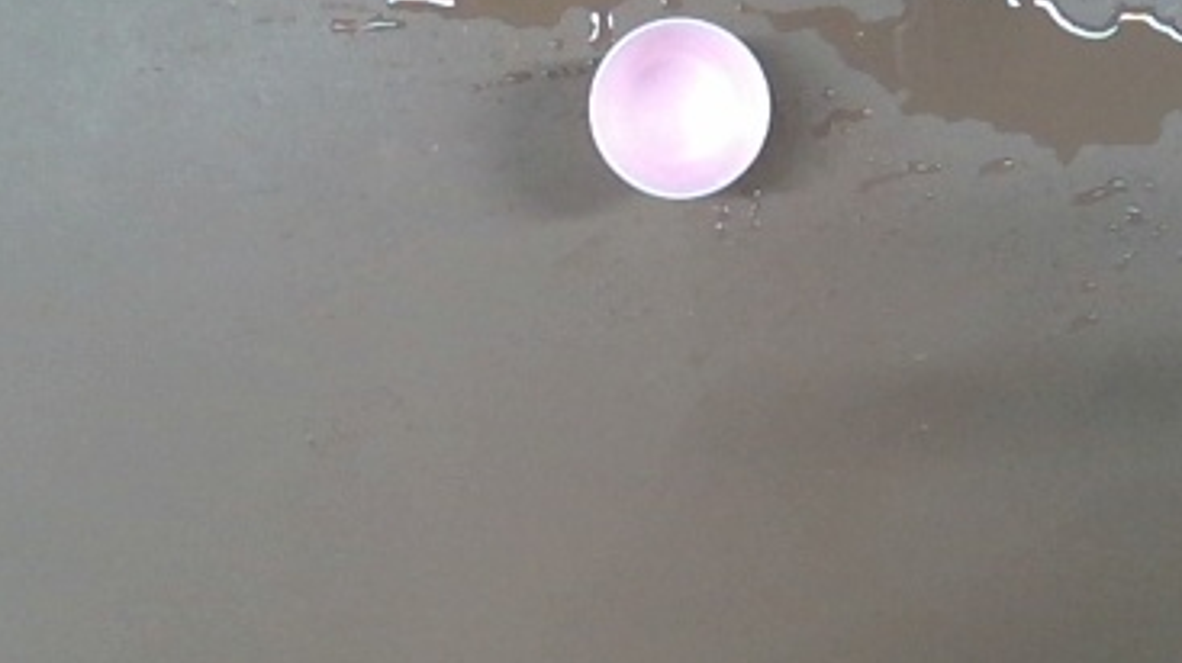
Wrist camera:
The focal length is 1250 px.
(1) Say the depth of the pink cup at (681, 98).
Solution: 56.6 cm
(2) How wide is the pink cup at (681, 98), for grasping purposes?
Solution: 7.8 cm
